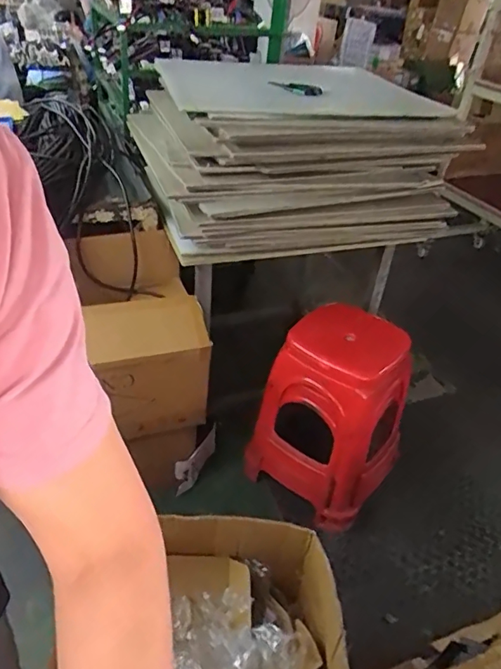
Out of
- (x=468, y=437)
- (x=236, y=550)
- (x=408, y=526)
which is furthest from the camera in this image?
(x=468, y=437)

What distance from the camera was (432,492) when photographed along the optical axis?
155.4cm

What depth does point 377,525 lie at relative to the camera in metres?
1.430

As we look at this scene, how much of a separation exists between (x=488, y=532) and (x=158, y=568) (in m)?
1.446

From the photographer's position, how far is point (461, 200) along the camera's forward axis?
2540 mm

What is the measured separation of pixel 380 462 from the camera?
4.621ft

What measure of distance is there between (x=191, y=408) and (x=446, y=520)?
2.832 feet

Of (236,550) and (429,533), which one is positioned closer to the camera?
(236,550)

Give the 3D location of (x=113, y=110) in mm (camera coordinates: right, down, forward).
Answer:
(-636, -1035, 2295)

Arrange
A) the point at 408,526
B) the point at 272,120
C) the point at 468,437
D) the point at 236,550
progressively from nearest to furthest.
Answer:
the point at 236,550 < the point at 272,120 < the point at 408,526 < the point at 468,437

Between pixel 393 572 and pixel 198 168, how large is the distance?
1.149m

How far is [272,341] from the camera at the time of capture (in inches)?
79.23

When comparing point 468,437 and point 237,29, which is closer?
point 468,437

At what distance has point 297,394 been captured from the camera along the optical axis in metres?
1.290

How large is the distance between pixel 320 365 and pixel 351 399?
112 millimetres

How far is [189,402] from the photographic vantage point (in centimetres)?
122.8

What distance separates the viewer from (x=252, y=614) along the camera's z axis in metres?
0.960

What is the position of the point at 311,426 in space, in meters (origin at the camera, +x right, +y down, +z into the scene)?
(0.159, 0.242, 1.298)

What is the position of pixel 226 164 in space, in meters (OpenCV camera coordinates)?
(-0.053, -0.381, 1.108)

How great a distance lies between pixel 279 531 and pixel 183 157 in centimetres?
87.0

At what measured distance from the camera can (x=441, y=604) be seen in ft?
4.143

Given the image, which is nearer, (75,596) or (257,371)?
(75,596)

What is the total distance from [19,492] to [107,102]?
96.56 inches
